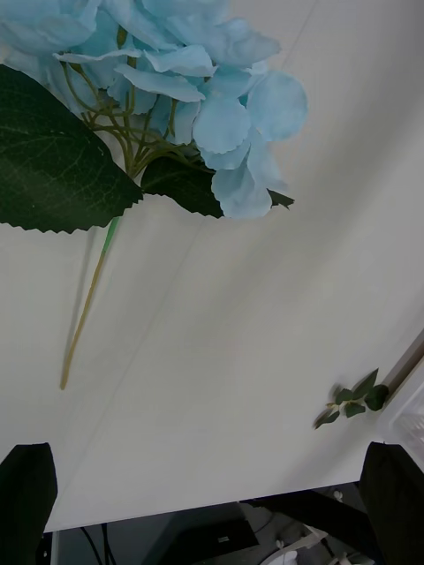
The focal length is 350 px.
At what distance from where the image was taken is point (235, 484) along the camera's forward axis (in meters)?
0.499

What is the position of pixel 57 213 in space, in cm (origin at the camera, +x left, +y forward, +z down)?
(6.2, 14.1, -2.8)

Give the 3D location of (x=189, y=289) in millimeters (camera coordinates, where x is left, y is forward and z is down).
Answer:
(17, 290, 5)

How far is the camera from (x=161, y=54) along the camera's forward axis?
0.134m

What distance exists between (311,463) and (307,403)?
179 mm

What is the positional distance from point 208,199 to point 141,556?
250.0cm

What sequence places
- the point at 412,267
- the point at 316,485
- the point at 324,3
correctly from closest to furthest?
the point at 324,3 → the point at 412,267 → the point at 316,485

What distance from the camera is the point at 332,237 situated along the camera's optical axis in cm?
33.2

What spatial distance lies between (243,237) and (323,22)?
0.157m

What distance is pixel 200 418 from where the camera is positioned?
383 millimetres

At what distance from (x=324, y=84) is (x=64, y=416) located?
0.339 meters

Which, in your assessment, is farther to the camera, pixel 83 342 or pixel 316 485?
pixel 316 485

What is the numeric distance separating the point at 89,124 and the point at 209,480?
452 mm

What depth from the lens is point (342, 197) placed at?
1.025 feet

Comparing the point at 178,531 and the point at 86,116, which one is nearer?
the point at 86,116

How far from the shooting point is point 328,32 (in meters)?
0.233

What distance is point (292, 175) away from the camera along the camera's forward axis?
0.278 metres

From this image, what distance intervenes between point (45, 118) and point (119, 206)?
2.01 inches

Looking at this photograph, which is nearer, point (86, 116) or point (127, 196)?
point (127, 196)

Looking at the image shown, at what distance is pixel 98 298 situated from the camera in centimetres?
25.8

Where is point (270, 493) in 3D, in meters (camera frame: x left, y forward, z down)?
(-0.100, 0.570, 0.350)

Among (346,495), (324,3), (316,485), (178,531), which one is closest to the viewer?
(324,3)

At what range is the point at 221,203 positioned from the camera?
0.613ft
